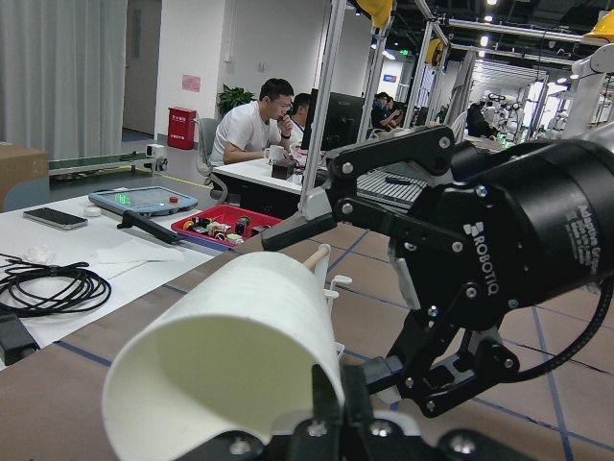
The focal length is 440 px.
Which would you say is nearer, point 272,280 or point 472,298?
point 272,280

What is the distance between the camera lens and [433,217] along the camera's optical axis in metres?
0.22

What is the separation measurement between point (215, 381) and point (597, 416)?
75.0cm

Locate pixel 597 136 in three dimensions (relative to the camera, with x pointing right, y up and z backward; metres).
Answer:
(0.142, 0.047, -0.219)

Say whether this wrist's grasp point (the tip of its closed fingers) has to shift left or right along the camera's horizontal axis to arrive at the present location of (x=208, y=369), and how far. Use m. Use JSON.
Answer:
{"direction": "left", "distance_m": 0.056}

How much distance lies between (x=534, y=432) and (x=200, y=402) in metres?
0.63

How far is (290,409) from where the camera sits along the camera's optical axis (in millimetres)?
184

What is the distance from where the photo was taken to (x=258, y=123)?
3141mm

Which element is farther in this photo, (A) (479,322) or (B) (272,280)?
(A) (479,322)

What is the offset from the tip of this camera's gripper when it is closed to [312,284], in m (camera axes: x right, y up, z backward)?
(-0.011, 0.035, -0.033)

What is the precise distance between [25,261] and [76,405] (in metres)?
0.61

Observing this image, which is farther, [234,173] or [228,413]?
[234,173]

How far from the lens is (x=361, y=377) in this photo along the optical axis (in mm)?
146

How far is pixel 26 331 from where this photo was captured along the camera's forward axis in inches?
28.82

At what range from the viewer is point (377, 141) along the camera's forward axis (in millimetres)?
214

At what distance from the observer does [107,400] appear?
0.476 ft

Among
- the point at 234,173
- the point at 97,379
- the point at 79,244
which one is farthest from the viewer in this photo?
the point at 234,173

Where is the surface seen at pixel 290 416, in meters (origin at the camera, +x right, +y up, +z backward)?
(-0.007, -0.070, -0.168)

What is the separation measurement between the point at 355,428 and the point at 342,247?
112.4 centimetres

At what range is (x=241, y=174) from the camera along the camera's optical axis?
235.6 cm

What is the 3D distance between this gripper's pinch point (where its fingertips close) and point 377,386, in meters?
0.08

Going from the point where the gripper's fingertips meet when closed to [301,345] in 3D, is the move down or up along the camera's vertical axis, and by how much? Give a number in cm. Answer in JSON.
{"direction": "up", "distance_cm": 2.4}

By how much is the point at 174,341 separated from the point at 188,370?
0.01 metres

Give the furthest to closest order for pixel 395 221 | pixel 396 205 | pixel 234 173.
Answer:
1. pixel 234 173
2. pixel 396 205
3. pixel 395 221

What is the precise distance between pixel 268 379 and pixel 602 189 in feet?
0.57

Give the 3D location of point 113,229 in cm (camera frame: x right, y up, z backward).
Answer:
(-56.1, 0.9, -127.7)

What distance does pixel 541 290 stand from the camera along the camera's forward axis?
0.22 meters
